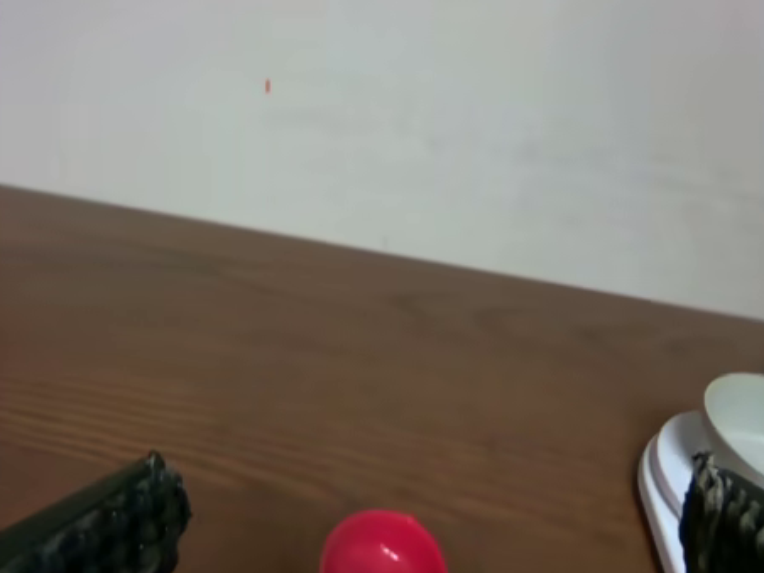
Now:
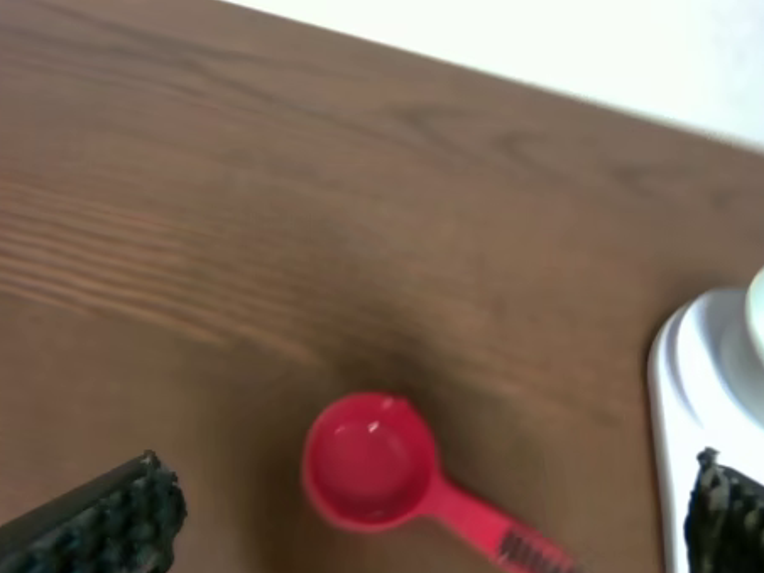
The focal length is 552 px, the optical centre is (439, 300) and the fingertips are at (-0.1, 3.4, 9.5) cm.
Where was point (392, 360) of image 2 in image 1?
[398, 495]
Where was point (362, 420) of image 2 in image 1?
[372, 538]
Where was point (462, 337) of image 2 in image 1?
[460, 472]
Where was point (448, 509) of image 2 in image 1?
out of view
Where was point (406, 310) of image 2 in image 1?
[407, 451]
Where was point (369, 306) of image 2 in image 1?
[373, 449]
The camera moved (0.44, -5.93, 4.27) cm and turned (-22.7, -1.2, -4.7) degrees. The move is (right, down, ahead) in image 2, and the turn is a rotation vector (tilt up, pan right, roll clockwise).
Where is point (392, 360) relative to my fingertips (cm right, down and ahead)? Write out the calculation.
In image 1: (398, 495)
Lens distortion: small
Without the rotation = (398, 495) rotated by (22.7, 1.2, 4.7) degrees = (405, 266)
Disparity in y = 266 − 360 = -94 px
Pixels from centre = 266 − 300 = -34 px
Depth = (focal length × move down − pixels from centre × move ahead) / disparity = (552 × (-5.93) − (-34) × 4.27) / (-94) = (-3273.36 − (-145.18)) / (-94) = -3128.18 / (-94) = 33.3 cm
Right of the camera = (x − centre x) × depth / focal length = (392 − 439) × 33.3 / 552 = -2.8 cm
Down from the camera = (y − centre y) × depth / focal length = (360 − 300) × 33.3 / 552 = 3.6 cm
From the fingertips = (right, down, depth) − fingertips = (-2.8, 3.6, 33.3) − (-0.1, 3.4, 9.5) = (-2.7, 0.2, 23.8) cm
Would the fingertips close on that exact spot? no
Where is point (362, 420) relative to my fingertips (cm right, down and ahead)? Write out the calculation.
In image 1: (372, 538)
Lens distortion: small
Without the rotation = (372, 538) rotated by (22.7, 1.2, 4.7) degrees = (380, 301)
Disparity in y = 301 − 420 = -119 px
Pixels from centre = 301 − 300 = 1 px
Depth = (focal length × move down − pixels from centre × move ahead) / disparity = (552 × (-5.93) − 1 × 4.27) / (-119) = (-3273.36 − 4.27) / (-119) = -3277.63 / (-119) = 27.5 cm
Right of the camera = (x − centre x) × depth / focal length = (362 − 439) × 27.5 / 552 = -3.8 cm
Down from the camera = (y − centre y) × depth / focal length = (420 − 300) × 27.5 / 552 = 6.0 cm
From the fingertips = (right, down, depth) − fingertips = (-3.8, 6.0, 27.5) − (-0.1, 3.4, 9.5) = (-3.7, 2.6, 18.0) cm
Would the fingertips close on that exact spot? no
